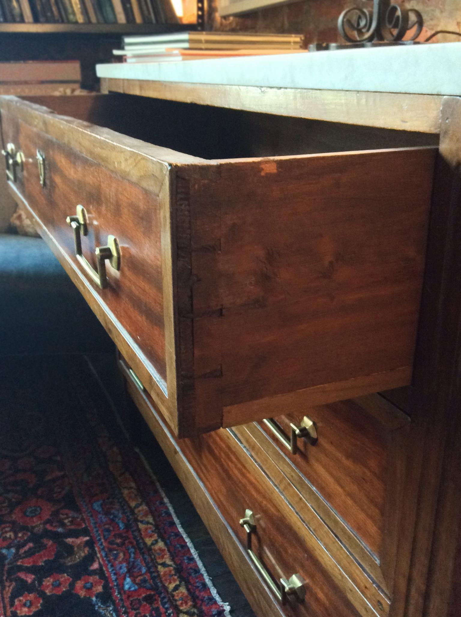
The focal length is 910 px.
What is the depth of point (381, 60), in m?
0.62
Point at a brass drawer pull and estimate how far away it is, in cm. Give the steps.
Position in the image: (283, 584)
Opposite edges: (240, 519), (298, 601)
Size in the image = √((298 − 240)² + (601 − 519)²) = 100 px
Actual size ≈ 9.0 cm
Depth = focal length × actual size / size in the image = 910 × 9.0 / 100 = 81.9 cm
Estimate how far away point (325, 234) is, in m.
0.59
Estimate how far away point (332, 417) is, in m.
0.72
